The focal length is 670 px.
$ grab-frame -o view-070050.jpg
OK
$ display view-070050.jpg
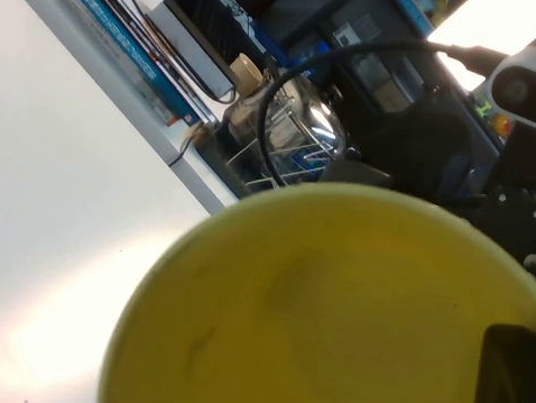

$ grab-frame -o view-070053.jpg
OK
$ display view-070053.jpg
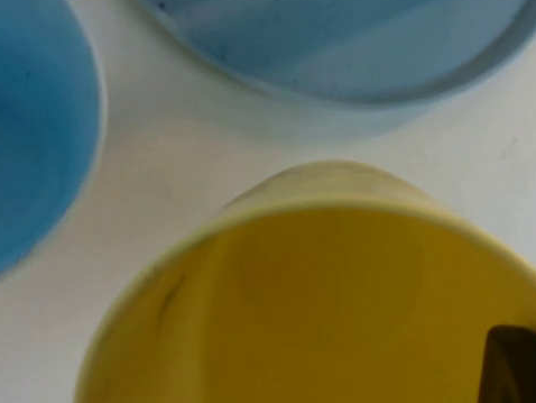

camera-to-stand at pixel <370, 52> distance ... 27.6 cm
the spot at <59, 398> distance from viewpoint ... 23.5 cm
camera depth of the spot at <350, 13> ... 27.7 cm
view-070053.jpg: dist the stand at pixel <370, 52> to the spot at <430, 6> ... 3.4 cm
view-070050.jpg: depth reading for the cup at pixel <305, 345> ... 16.4 cm
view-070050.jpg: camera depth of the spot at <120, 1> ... 94.0 cm
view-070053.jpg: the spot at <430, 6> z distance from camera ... 28.4 cm
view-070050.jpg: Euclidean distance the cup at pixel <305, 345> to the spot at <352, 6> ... 220.3 cm
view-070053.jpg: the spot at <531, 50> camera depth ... 29.1 cm
